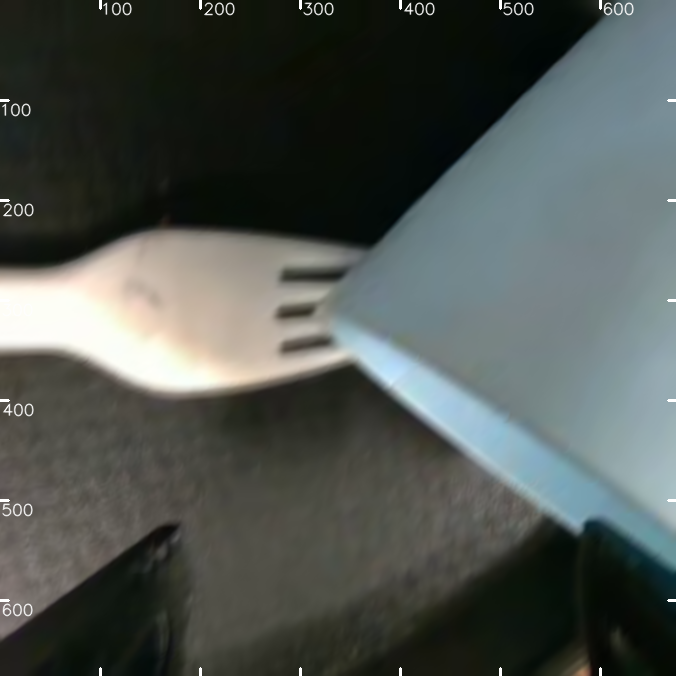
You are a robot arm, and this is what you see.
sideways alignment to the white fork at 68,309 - 5 centimeters to the left
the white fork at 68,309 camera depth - 10 centimeters
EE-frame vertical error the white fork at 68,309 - 3 centimeters up
